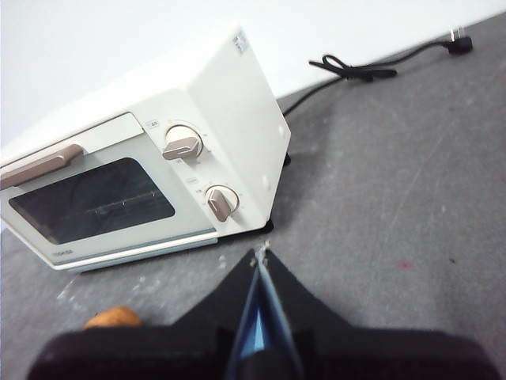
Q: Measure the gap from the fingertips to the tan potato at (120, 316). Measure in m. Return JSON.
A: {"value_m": 0.279}
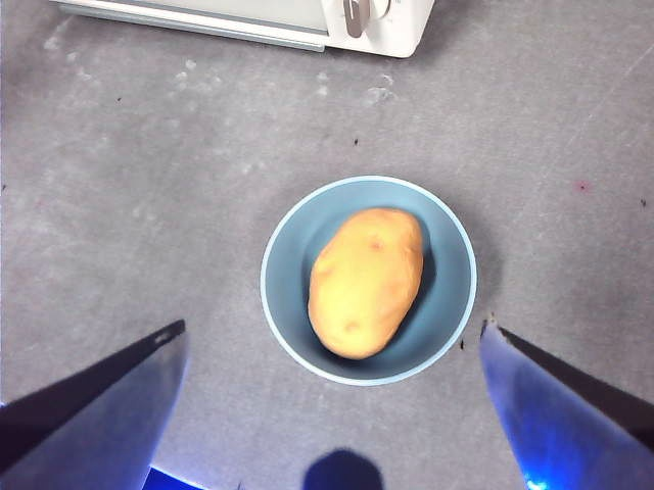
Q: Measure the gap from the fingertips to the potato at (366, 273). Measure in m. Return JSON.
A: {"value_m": 0.127}
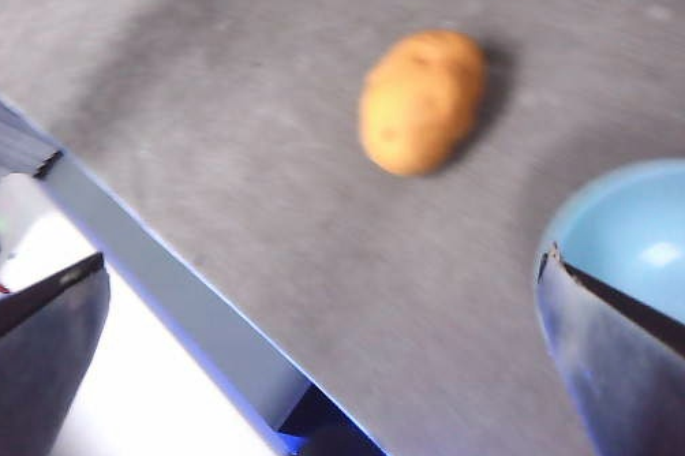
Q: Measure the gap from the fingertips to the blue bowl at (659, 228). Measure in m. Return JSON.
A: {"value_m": 0.248}
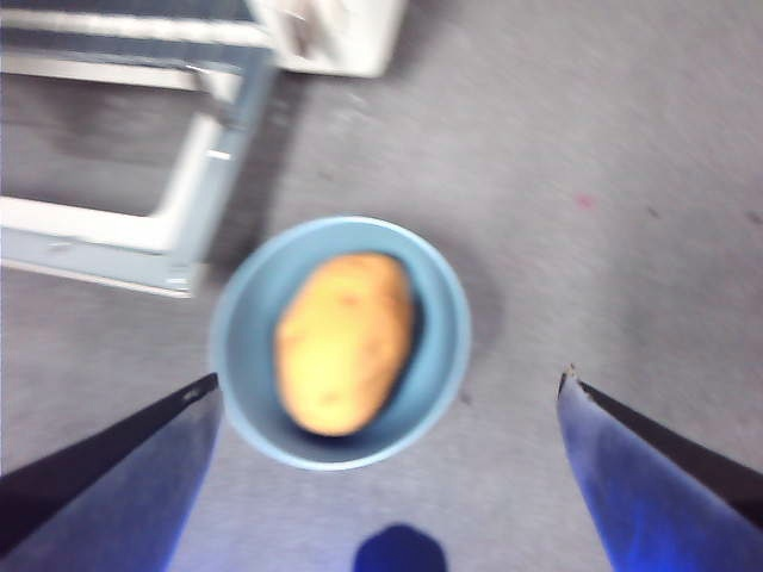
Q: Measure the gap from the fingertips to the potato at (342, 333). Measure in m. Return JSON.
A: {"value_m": 0.121}
